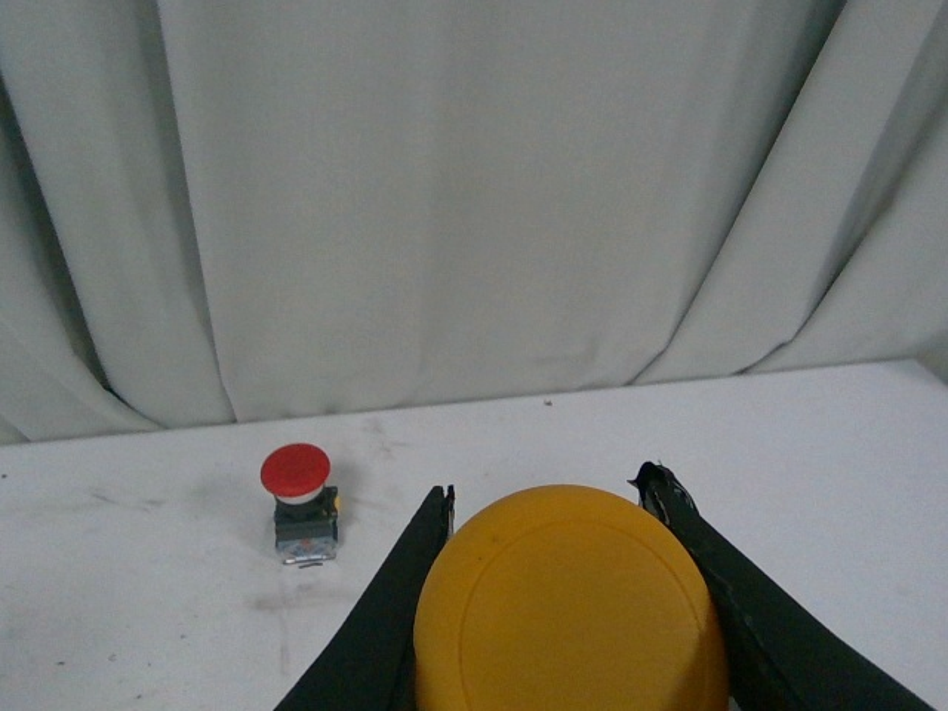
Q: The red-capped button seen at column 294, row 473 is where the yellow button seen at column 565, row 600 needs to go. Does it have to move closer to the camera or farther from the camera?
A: Farther
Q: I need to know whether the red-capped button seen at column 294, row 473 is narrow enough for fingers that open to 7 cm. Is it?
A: Yes
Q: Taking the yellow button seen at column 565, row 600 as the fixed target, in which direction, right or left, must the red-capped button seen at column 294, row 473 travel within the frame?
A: Right
